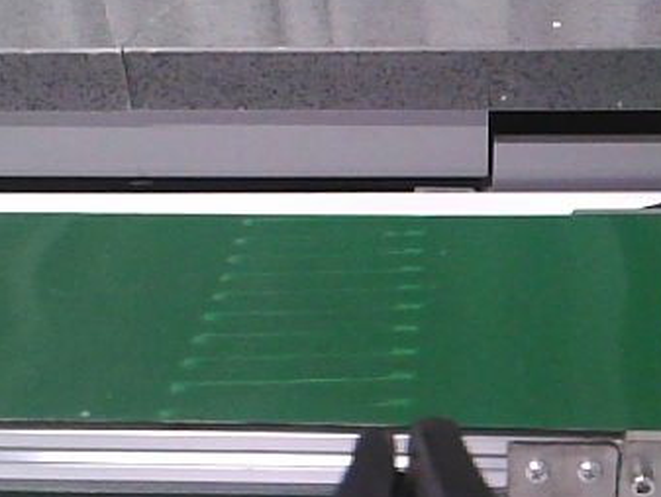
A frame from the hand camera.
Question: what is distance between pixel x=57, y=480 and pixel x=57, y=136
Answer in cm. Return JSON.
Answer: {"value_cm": 34.9}

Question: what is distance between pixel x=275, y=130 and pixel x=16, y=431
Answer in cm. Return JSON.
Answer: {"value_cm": 32.6}

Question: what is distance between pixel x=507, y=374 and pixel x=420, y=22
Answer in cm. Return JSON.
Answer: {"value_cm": 35.1}

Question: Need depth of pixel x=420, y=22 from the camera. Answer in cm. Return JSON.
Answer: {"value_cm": 61.6}

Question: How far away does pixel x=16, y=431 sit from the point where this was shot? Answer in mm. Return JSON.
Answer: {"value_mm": 314}

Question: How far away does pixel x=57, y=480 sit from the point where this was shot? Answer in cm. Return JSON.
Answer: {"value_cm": 32.0}

